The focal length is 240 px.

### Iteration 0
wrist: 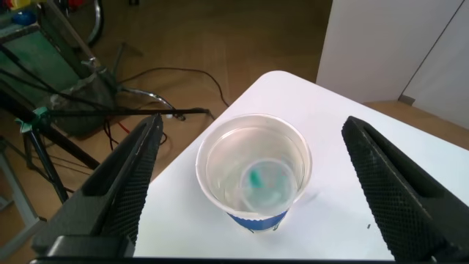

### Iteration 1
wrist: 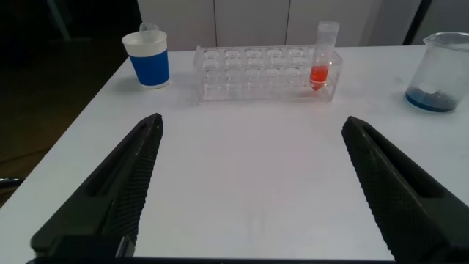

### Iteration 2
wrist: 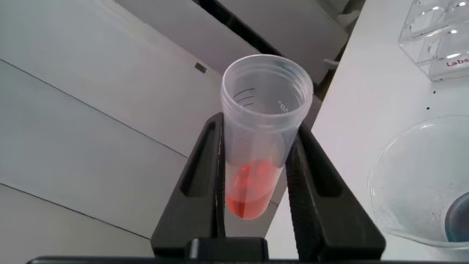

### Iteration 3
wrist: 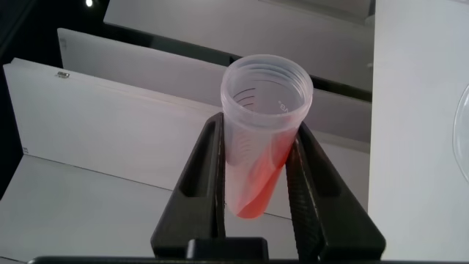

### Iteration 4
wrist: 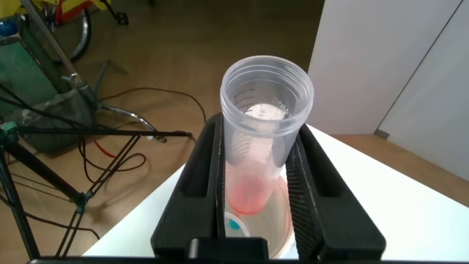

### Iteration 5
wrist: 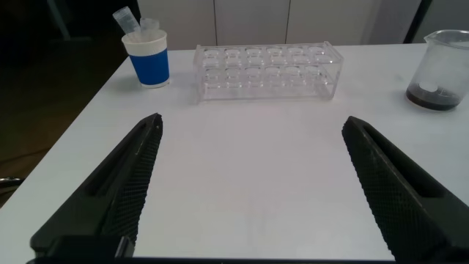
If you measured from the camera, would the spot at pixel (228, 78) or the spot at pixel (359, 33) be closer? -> The spot at pixel (228, 78).
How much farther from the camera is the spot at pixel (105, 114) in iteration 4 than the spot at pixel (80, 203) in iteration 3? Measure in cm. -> 36.4 centimetres.
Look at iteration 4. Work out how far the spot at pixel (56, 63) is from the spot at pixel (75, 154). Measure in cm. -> 84.7 centimetres.
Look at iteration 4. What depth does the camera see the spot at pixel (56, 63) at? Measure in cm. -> 165.7 centimetres.
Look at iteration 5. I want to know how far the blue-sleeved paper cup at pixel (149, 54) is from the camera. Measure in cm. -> 41.1 centimetres.
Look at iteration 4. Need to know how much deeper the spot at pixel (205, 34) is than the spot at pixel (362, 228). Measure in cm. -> 188.8 centimetres.
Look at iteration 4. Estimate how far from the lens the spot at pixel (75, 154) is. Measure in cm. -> 122.4 centimetres.
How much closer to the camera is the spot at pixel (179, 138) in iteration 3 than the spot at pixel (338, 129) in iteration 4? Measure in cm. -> 22.5 centimetres.
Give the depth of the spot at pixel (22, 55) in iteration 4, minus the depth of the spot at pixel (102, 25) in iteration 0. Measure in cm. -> -89.5 centimetres.
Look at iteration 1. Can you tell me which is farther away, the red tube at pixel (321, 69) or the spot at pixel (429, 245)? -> The red tube at pixel (321, 69).
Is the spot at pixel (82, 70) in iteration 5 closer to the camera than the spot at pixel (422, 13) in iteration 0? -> No.
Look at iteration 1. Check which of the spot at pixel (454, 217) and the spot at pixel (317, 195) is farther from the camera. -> The spot at pixel (317, 195).
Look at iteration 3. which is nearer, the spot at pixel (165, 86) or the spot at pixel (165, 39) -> The spot at pixel (165, 86).
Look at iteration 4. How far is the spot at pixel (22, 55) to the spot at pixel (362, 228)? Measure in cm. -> 141.1 centimetres.
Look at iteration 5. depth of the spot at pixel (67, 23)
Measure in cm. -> 287.5 centimetres.
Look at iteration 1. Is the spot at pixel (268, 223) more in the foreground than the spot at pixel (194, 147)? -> Yes.
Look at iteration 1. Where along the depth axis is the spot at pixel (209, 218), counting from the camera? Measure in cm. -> 25.1 centimetres.
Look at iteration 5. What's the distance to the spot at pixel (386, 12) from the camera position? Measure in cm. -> 115.2 centimetres.
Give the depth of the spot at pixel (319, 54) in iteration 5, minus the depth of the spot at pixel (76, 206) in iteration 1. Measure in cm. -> 32.5 centimetres.
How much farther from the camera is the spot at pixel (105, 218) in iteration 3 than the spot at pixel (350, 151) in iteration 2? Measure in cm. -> 68.2 centimetres.
